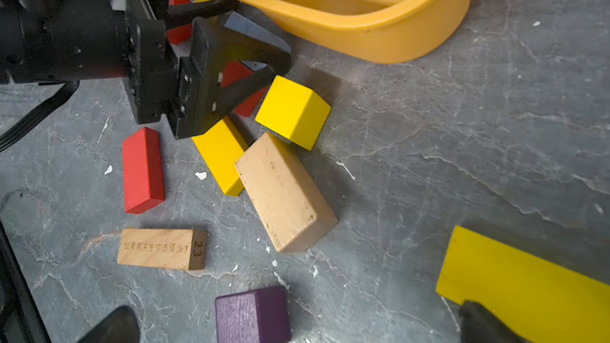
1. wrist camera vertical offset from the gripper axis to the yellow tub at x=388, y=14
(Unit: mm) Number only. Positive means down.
-67
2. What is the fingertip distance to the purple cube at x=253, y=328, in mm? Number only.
88
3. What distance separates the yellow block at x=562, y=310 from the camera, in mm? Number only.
128
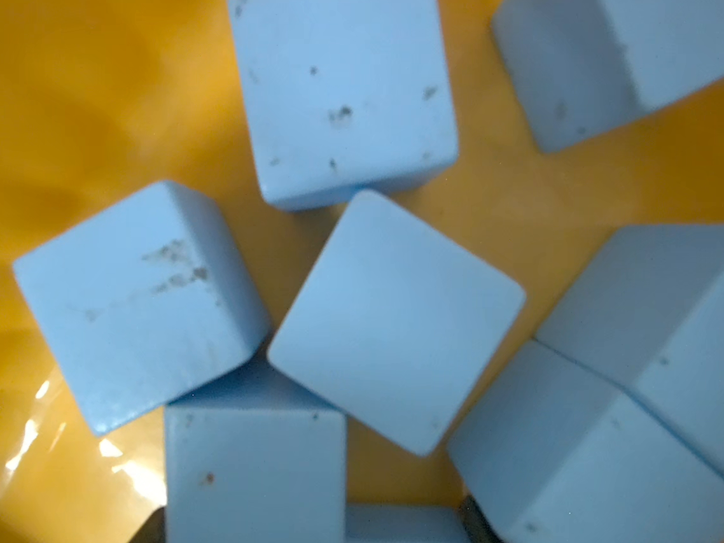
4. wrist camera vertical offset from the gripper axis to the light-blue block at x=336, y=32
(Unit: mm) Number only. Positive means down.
-90
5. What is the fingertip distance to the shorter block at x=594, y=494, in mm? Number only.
55
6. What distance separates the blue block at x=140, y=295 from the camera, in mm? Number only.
67
